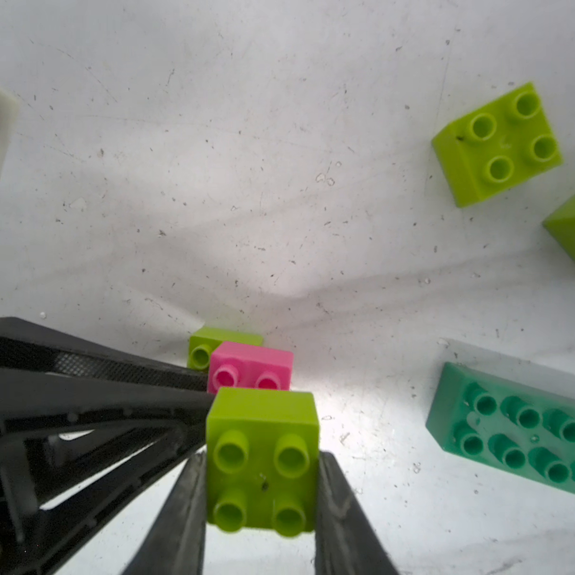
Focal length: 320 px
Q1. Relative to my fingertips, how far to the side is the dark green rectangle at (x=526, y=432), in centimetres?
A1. Looks like 10.3 cm right.

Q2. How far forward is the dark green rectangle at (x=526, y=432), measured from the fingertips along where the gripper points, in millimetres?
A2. The dark green rectangle at (x=526, y=432) is 28 mm ahead.

